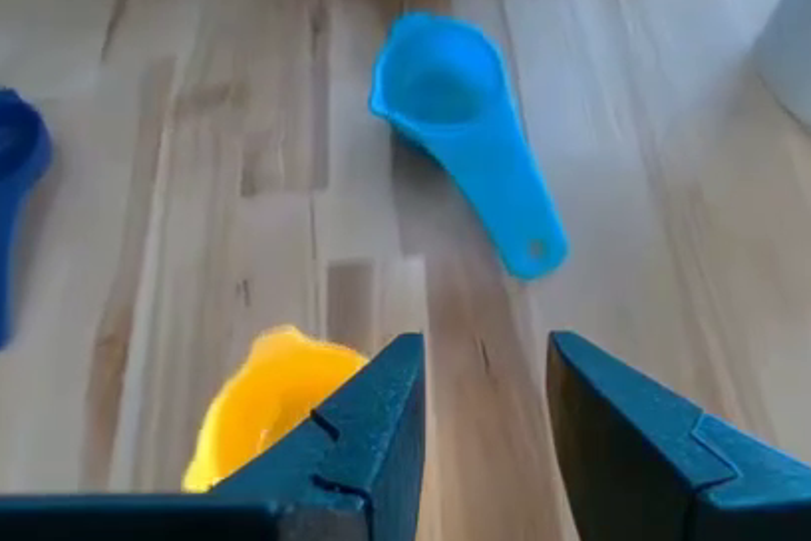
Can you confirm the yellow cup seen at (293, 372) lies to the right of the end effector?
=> no
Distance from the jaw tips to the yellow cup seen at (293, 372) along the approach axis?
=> about 115 millimeters
